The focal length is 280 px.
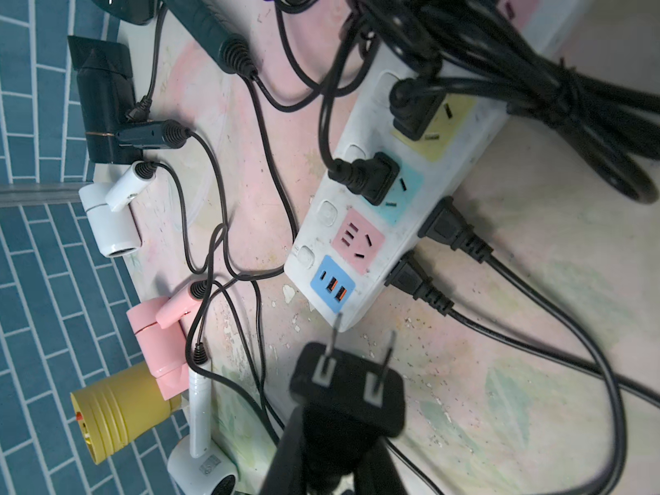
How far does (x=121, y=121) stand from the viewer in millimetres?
403

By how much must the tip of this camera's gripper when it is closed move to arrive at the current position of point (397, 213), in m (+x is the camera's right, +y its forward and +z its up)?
(0.044, 0.084, 0.073)

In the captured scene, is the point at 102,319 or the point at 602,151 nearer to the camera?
the point at 602,151

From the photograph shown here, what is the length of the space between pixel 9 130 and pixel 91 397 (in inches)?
18.03

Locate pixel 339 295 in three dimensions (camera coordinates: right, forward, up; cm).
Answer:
(0.7, 21.9, -3.6)

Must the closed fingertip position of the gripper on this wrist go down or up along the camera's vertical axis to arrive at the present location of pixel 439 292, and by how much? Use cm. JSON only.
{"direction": "up", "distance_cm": 2.5}

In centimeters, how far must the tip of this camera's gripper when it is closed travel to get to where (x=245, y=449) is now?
44.4

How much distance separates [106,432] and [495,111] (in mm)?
612

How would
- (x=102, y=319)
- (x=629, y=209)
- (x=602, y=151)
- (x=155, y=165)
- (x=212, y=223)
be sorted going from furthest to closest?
(x=102, y=319) → (x=155, y=165) → (x=212, y=223) → (x=629, y=209) → (x=602, y=151)

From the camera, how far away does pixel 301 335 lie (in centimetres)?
30.1

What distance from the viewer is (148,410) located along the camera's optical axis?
18.06 inches

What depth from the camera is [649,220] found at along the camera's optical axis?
5.29 inches

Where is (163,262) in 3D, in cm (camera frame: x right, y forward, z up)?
(-30.2, 49.4, -2.7)

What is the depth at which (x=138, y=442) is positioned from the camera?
1.886ft

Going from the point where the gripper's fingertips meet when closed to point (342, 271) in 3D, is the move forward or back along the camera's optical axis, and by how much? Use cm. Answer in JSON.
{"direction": "forward", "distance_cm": 11.8}

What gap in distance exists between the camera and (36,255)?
584 mm

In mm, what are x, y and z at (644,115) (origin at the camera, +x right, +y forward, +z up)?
(121, 112, 48)

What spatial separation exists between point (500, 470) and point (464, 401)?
49mm

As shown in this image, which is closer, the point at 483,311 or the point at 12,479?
the point at 483,311

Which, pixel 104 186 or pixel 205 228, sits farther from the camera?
pixel 104 186

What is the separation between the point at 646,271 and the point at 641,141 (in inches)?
2.57

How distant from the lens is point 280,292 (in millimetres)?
310

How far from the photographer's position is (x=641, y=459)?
0.150m

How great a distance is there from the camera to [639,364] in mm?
144

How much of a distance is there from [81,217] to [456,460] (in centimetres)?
85.9

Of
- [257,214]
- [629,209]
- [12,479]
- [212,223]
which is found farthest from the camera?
[12,479]

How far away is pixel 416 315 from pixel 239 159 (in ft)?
0.782
